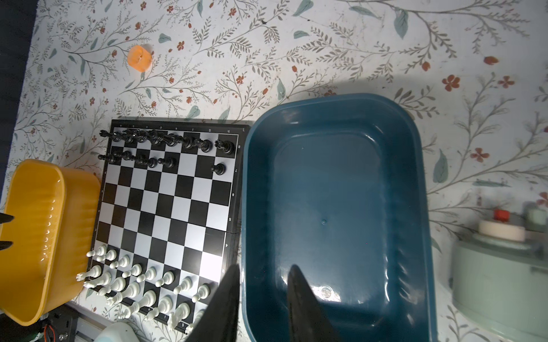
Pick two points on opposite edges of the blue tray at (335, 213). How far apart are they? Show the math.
Real size ≈ 16.3 cm
Edges: (242, 219), (427, 217)
Size in the image = √((427 − 242)² + (219 − 217)²) = 185 px
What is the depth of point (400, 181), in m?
0.190
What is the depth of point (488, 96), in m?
0.202
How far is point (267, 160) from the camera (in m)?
0.257
